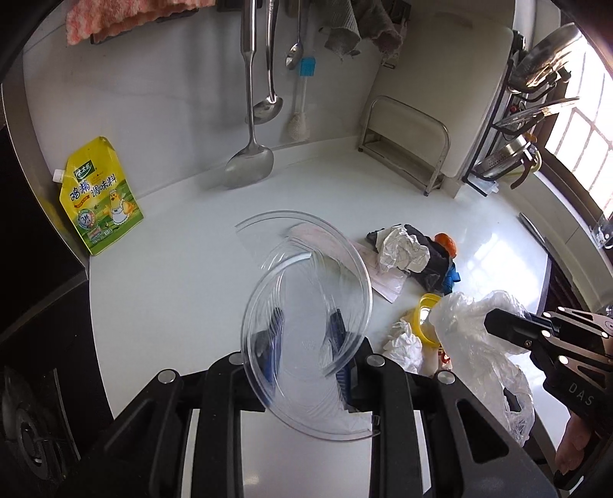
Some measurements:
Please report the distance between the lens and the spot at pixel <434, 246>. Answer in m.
about 0.316 metres

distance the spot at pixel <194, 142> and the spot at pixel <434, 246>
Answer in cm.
about 42.6 centimetres

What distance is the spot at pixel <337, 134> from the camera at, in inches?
about 19.8 inches

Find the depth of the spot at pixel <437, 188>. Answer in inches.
about 19.4 inches

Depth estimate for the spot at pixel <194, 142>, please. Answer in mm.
about 334 millimetres

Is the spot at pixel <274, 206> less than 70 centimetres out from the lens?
yes

